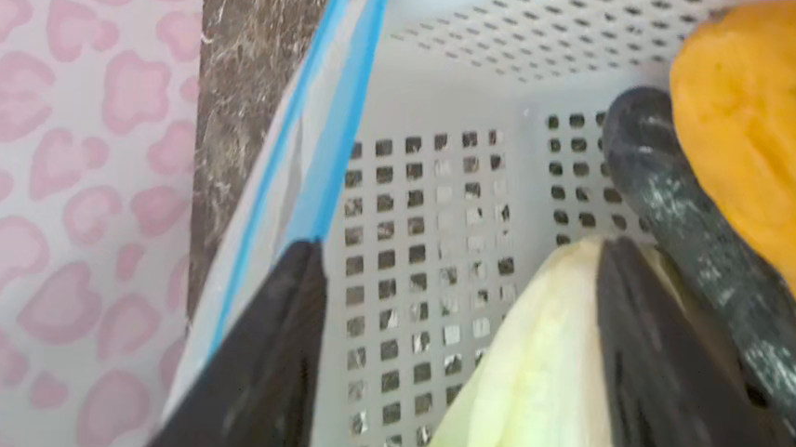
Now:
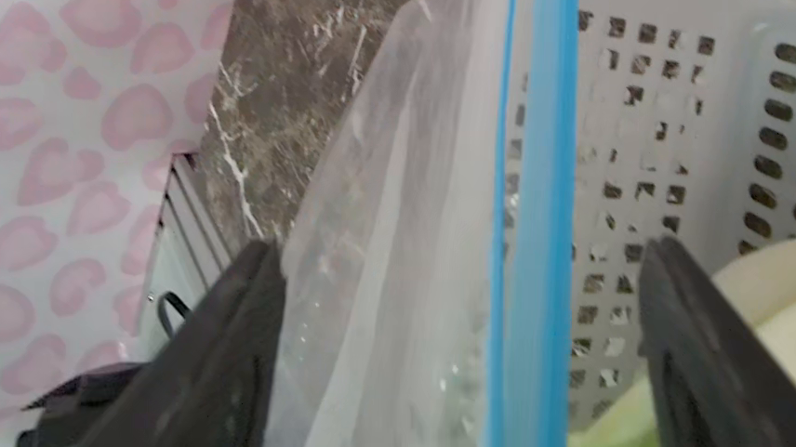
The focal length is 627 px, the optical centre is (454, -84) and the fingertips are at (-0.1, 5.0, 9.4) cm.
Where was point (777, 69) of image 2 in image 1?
[551, 137]
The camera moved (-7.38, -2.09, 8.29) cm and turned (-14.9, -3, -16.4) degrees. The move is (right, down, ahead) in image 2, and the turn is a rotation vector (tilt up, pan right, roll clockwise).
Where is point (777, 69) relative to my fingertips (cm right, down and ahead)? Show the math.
Match in image 1: (551, 137)
Lens distortion: small
Corrected for the turn = (551, 137) rotated by (14.9, 3, 16.4) degrees = (537, -10)
Shift in x = 537 - 777 = -240 px
Pixels from centre = 537 - 454 = 83 px
Depth = (focal length · move right - pixels from centre · move ahead) / shift = (627 · (-7.38) - 83 · 8.29) / (-240) = (-4627.26 - 688.07) / (-240) = -5315.33 / (-240) = 22.1 cm
Right of the camera ≈ 11.3 cm
Down from the camera ≈ 5.1 cm
From the fingertips = (right, down, depth) - fingertips = (11.3, 5.1, 22.1) - (-0.1, 5.0, 9.4) = (11.4, 0.1, 12.7) cm
Between the fingers? no
